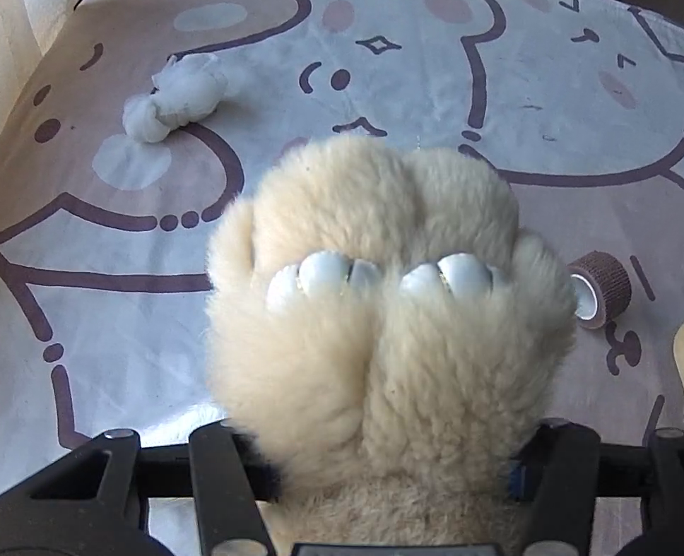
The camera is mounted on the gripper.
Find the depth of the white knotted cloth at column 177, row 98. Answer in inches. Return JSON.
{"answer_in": 13.0}

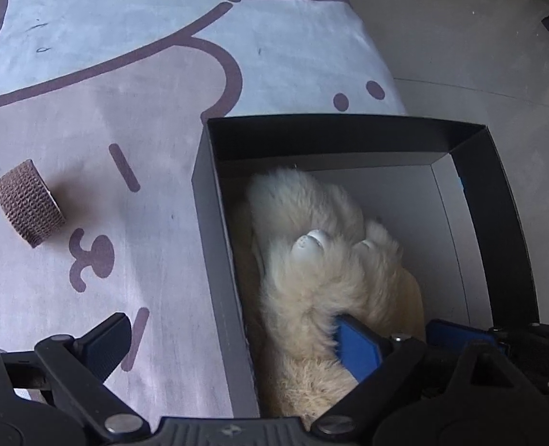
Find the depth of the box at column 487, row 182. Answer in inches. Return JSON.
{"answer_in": 8.9}

